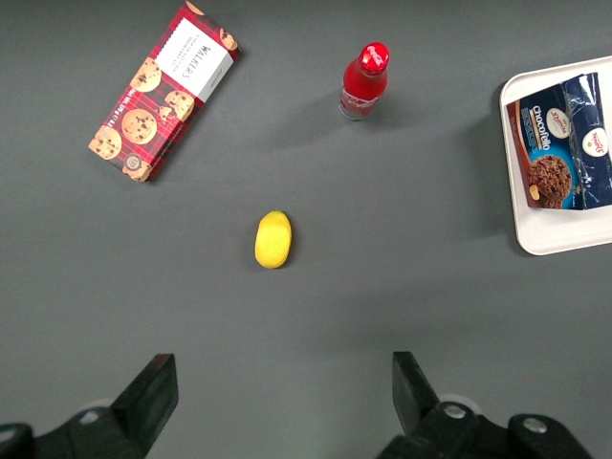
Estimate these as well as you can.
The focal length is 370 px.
I'd like the distance from the camera to the long red cookie box at [164, 92]. Measure in cm.
50.0 centimetres

Estimate depth: the yellow lemon at [274, 239]. Measure in cm.
51.3 centimetres

Between the pale pinkish tray at [544, 239] and the red bottle at [365, 80], which is nearer the lens?
the red bottle

Is pixel [382, 67] less than 80 centimetres from the camera?
yes

What's the straight distance from the long red cookie box at [164, 92] over to the pale pinkish tray at [544, 239] in cm?
58.8 centimetres

Say the depth of pixel [560, 324]. Measure in cm.
57.3 centimetres

What depth does the camera see pixel [536, 258] at in cm?
56.2 centimetres

What is the depth value of pixel [138, 342] in cm?
58.0 centimetres

